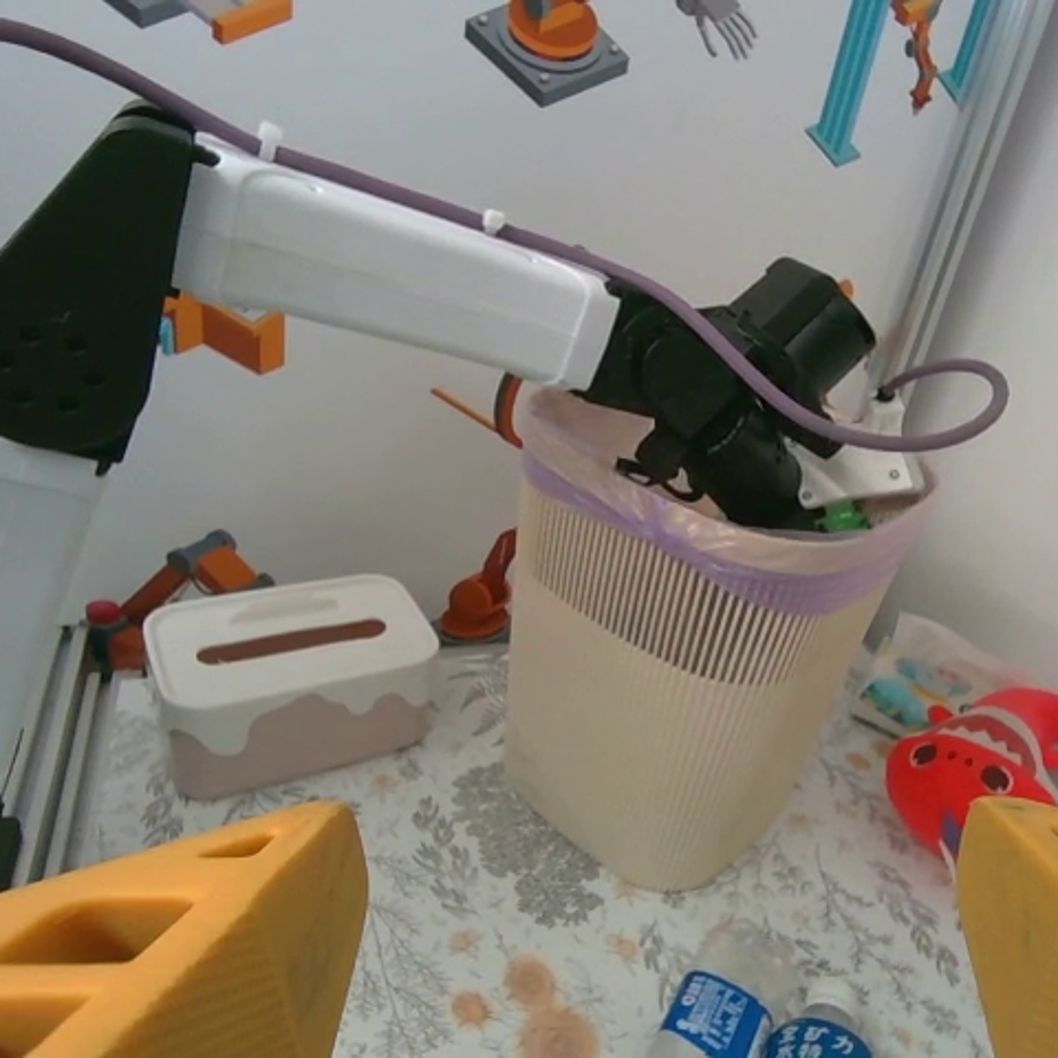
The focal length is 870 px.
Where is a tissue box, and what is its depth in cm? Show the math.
Pixel: (294, 682)
Endpoints: (162, 708), (437, 644)
Apparent size = √((437 − 162)² + (708 − 644)²) = 282 px
Physical size ≈ 18.5 cm
Distance from the camera = focal length × physical size ÷ apparent size = 870 × 18.5 ÷ 282 = 57.1 cm
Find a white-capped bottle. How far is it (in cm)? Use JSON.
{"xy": [739, 981], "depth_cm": 50.0}
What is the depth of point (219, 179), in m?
0.309
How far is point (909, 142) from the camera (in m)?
0.786
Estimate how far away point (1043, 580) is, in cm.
80.5
